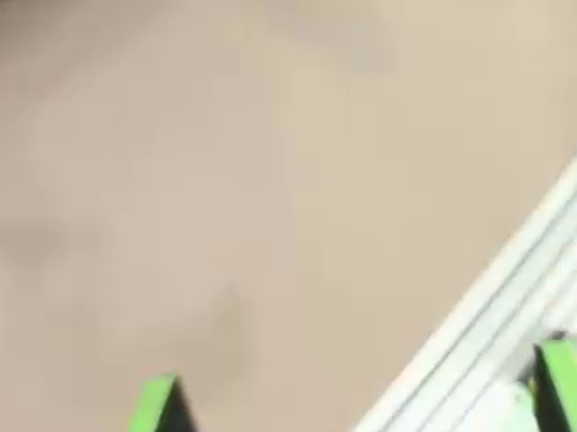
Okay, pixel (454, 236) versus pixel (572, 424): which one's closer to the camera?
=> pixel (572, 424)
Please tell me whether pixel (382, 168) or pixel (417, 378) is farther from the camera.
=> pixel (417, 378)
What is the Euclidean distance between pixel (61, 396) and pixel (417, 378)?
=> about 343 millimeters
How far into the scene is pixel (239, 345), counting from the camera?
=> about 385 millimeters
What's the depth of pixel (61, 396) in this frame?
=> about 353 millimeters
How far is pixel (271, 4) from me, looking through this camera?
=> about 390 millimeters
